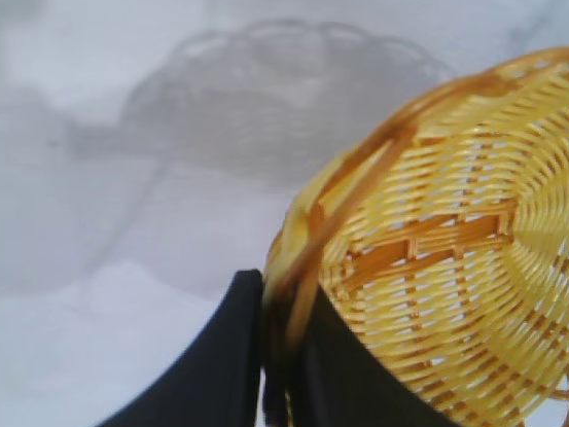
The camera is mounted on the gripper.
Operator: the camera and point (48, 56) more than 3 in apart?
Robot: Yep.
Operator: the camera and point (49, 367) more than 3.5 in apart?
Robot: Yep.
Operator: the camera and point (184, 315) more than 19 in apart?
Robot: Nope.
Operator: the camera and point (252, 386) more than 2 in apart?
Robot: Yep.
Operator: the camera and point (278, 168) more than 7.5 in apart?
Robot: Yep.
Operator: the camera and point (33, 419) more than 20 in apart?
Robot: Nope.
